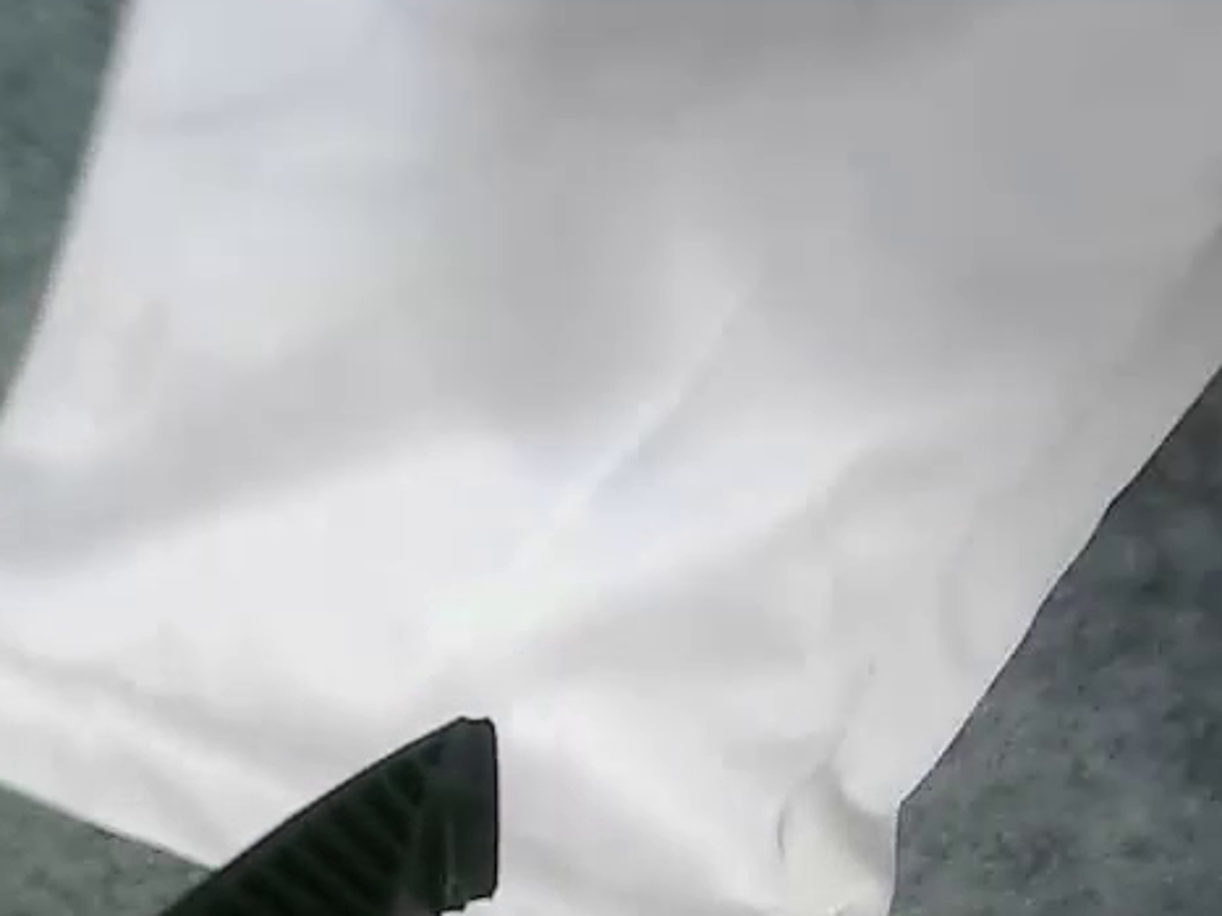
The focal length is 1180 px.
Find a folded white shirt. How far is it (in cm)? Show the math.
Position in the image: (611, 440)
Endpoints: (85, 171), (1076, 556)
Size in pixels = sqrt((1076 - 85)^2 + (556 - 171)^2) = 1063 px
Physical size: about 16.4 cm
Depth = focal length * physical size / size in pixels = 1180 * 16.4 / 1063 = 18.2 cm
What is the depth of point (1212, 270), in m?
0.166
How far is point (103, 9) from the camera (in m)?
0.177
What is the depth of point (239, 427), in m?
0.194
